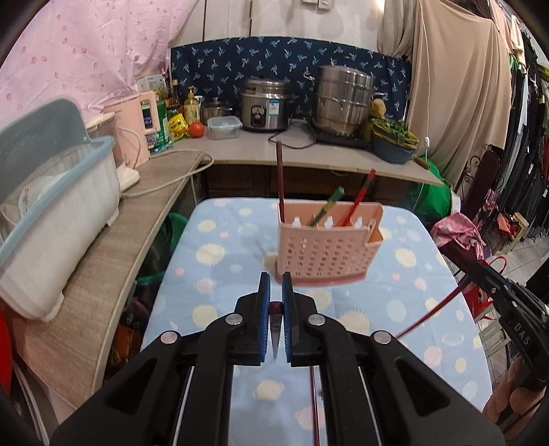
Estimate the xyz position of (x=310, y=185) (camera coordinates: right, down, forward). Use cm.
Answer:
(15.3, -16.2, 89.9)

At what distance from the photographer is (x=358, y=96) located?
748 mm

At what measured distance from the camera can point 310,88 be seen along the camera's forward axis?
1046 mm

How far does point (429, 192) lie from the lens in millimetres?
900

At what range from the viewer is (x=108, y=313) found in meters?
0.236

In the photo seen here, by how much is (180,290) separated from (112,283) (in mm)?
135

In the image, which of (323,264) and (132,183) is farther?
(132,183)

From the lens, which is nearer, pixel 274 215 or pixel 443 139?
pixel 274 215

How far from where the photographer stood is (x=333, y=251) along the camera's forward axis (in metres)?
0.331

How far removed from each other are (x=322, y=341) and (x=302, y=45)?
1.293 m

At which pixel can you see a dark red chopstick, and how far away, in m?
[275, 335], 0.115 m

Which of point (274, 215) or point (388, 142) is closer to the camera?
point (274, 215)

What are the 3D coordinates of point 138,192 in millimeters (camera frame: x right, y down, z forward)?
(-368, -82, 485)

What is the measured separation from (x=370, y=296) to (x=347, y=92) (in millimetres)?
800

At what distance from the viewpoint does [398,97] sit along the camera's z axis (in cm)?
93.6

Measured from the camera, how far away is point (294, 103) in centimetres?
112.9

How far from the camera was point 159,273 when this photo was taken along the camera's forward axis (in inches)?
22.78

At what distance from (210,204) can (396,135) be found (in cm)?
76.6
